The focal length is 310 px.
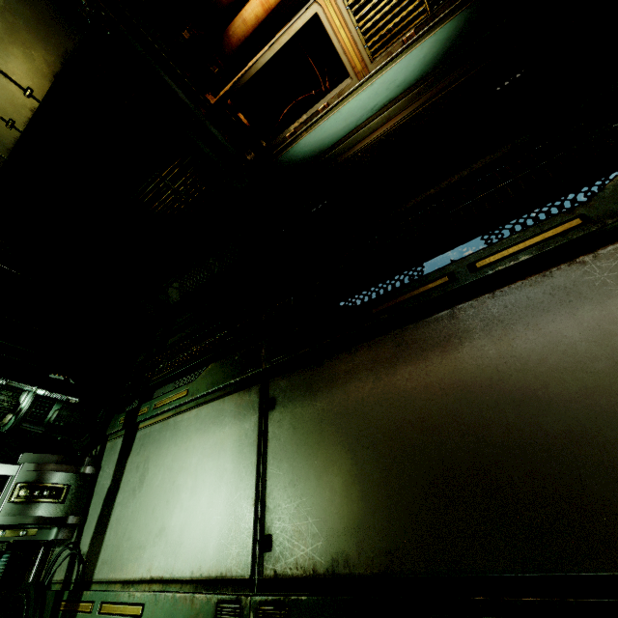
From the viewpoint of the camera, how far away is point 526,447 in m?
1.47

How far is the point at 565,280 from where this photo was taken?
67.7 inches

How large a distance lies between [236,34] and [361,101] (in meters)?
1.46

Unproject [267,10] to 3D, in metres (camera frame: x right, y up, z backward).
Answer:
(-0.40, 2.95, -3.05)

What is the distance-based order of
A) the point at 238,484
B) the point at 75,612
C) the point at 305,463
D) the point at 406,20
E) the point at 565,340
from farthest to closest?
the point at 406,20 > the point at 75,612 > the point at 238,484 > the point at 305,463 > the point at 565,340

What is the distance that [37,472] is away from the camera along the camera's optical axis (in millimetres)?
3445

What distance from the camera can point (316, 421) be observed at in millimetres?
2248

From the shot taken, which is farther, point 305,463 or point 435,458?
point 305,463

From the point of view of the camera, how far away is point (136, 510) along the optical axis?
2979mm

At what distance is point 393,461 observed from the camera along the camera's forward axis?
180cm

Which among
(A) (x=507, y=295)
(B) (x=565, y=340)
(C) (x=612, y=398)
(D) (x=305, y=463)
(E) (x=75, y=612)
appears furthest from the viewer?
(E) (x=75, y=612)

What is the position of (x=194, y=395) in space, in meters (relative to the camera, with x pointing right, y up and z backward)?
(-1.20, -0.91, -3.25)

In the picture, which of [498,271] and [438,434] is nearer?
[438,434]

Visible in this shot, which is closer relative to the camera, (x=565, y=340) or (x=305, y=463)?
(x=565, y=340)

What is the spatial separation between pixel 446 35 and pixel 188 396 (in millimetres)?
4390

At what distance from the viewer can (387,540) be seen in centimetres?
163

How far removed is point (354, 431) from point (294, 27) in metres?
3.82

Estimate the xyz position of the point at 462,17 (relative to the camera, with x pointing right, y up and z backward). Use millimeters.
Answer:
(1440, 2738, -2906)

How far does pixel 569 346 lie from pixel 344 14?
3568mm

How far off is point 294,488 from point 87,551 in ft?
8.82

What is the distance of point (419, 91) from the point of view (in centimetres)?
279

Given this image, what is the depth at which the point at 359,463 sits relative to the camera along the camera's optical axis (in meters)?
1.91

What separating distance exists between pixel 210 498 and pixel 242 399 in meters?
0.80
